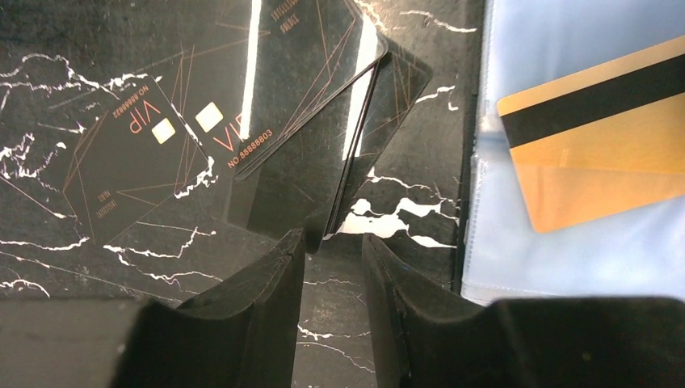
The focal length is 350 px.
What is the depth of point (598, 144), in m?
0.13
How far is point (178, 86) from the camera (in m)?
0.17
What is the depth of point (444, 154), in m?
0.15
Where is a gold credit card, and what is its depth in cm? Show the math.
Pixel: (595, 123)
Endpoints: (589, 68), (631, 207)
Span in the image = sqrt((631 - 589)^2 + (207 - 68)^2) = 145 px
Actual span ≈ 5.4 cm
Depth = focal length * actual span / span in the image = 350 * 5.4 / 145 = 13.0 cm
